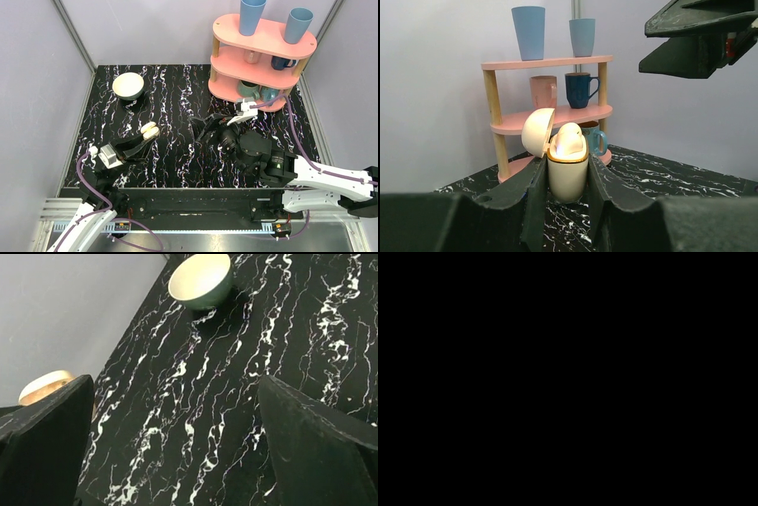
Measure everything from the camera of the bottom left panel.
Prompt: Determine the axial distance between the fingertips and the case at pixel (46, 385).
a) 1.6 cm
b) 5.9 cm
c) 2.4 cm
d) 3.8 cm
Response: b

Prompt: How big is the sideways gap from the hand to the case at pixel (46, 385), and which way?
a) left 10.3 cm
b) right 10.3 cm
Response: a

